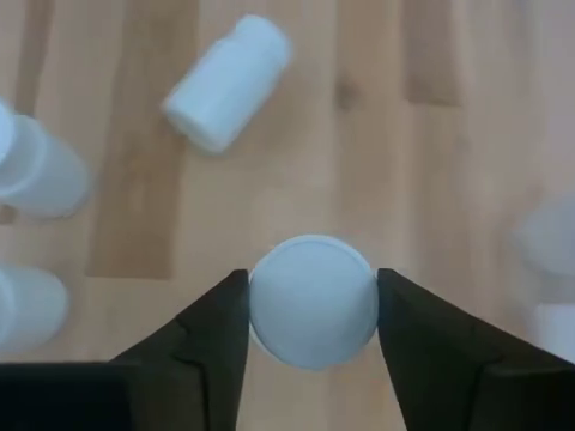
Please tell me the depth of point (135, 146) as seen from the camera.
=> 22.4 cm
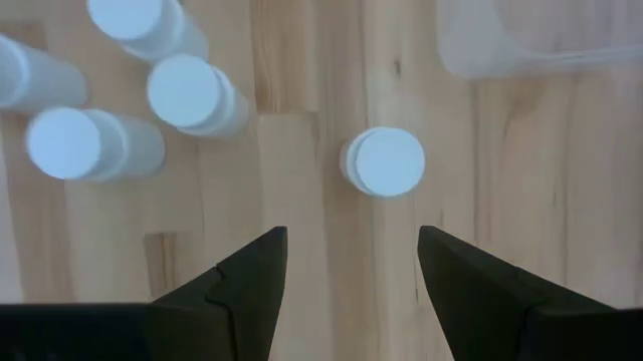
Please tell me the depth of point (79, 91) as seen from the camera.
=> 21.7 cm
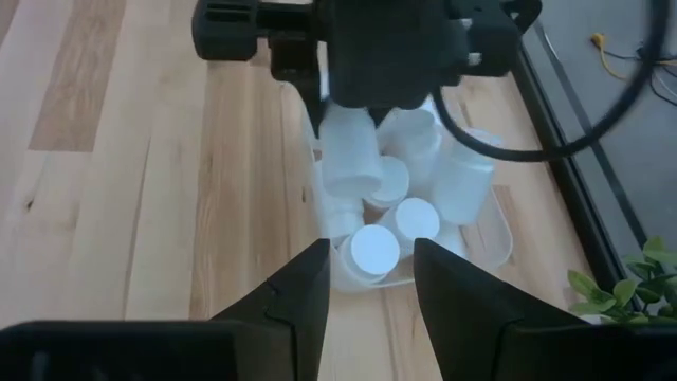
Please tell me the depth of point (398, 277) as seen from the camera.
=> 30.7 cm
